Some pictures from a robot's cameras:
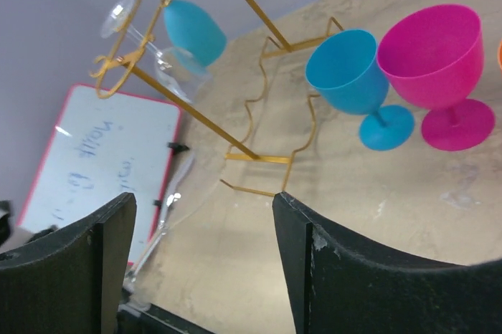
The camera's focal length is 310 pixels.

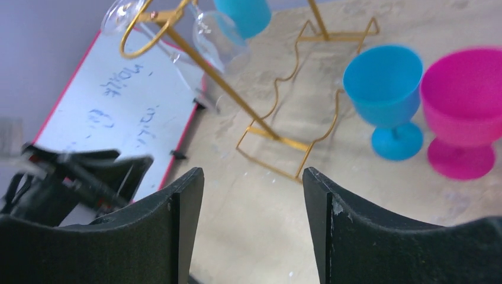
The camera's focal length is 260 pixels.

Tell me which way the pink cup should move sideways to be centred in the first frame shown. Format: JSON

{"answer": "left"}

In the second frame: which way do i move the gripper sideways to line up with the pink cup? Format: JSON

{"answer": "right"}

